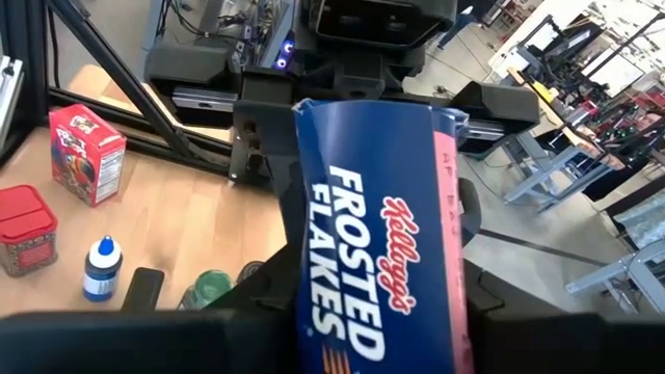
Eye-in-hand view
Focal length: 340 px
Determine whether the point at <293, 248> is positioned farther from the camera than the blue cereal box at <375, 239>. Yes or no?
yes
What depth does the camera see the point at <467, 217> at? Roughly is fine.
approximately 513 mm
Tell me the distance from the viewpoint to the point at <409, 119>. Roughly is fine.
approximately 67 mm
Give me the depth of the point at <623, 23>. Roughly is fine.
approximately 3381 mm
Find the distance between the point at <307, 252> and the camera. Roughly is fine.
approximately 68 mm
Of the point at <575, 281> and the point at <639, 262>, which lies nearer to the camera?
the point at <639, 262>
